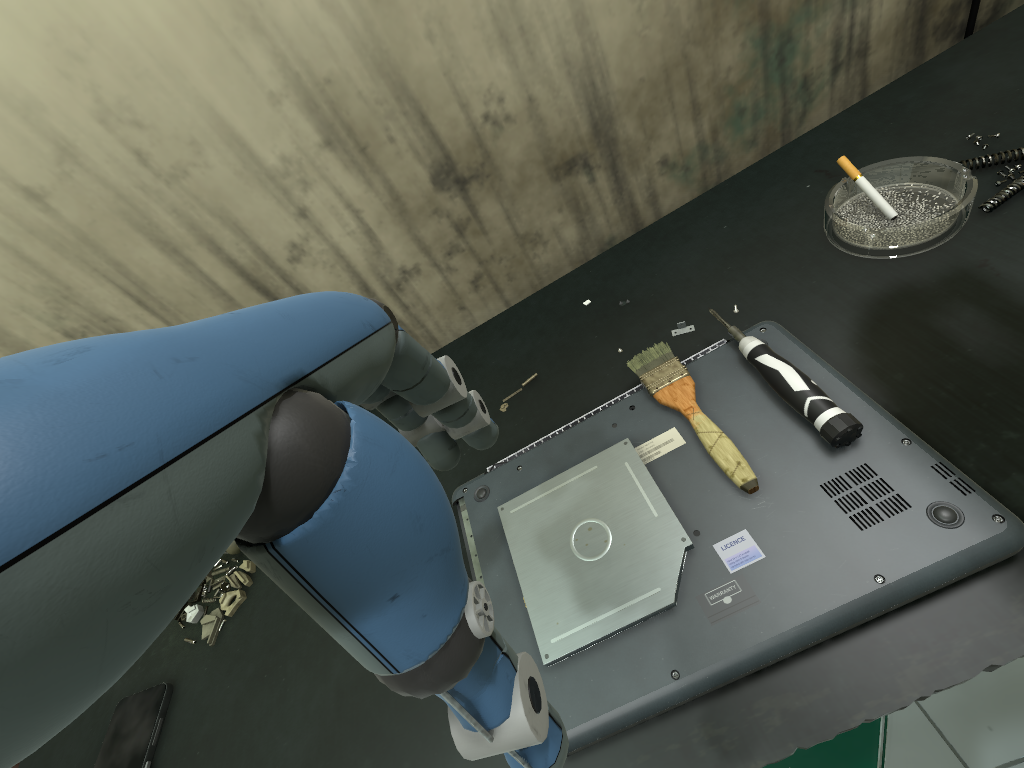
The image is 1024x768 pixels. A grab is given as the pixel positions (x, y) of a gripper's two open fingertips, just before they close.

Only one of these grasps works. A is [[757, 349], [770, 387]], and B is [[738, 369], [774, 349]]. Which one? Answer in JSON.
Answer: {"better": "B", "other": "too_narrow"}

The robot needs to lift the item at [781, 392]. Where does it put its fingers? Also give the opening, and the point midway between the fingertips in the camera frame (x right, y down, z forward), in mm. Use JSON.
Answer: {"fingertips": [[745, 383], [791, 358]], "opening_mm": 41, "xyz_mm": [207, -11, 374]}

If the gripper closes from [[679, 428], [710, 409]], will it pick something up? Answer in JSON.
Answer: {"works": true}

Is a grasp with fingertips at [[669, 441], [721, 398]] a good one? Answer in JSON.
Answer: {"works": true}

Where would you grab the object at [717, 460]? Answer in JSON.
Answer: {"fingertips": [[640, 407], [707, 378]]}

